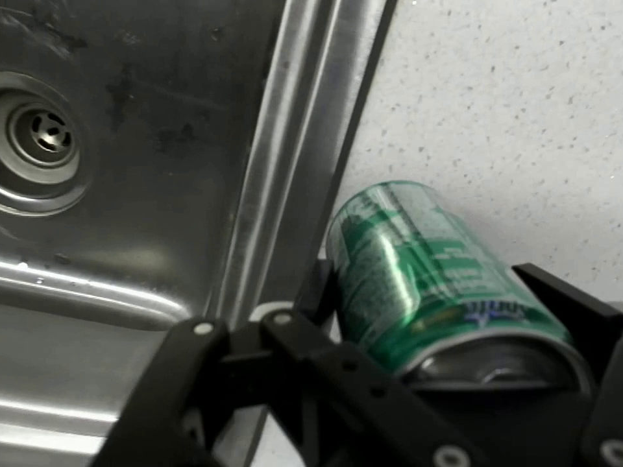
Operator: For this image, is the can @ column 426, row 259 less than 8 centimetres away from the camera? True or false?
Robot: false
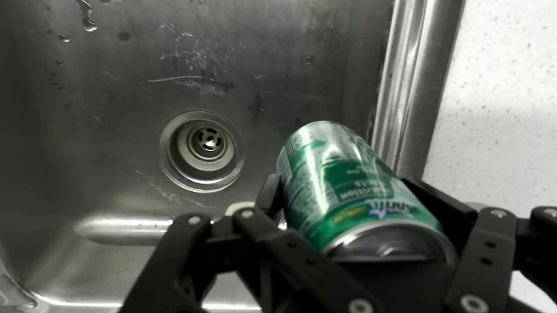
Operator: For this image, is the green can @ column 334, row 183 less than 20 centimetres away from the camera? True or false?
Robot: true
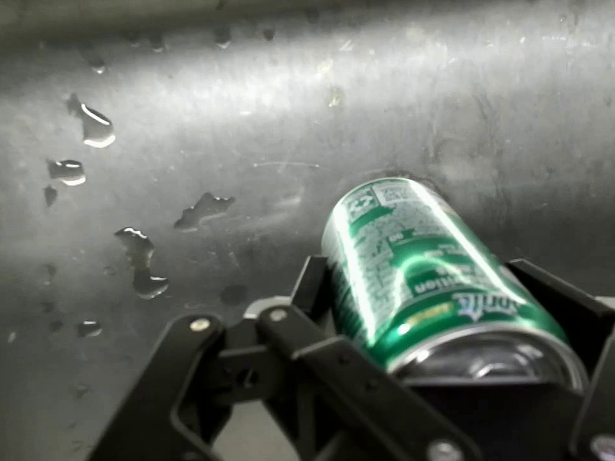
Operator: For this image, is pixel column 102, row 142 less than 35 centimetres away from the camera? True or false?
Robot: true
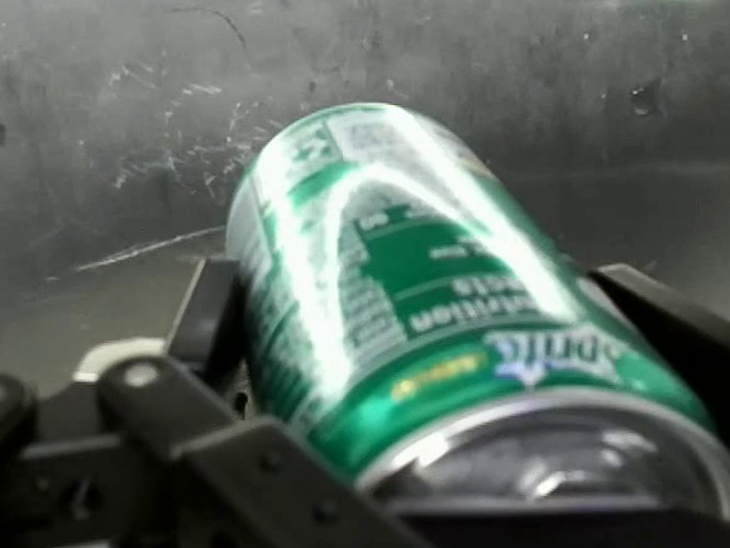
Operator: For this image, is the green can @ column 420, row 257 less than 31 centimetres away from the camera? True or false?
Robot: true
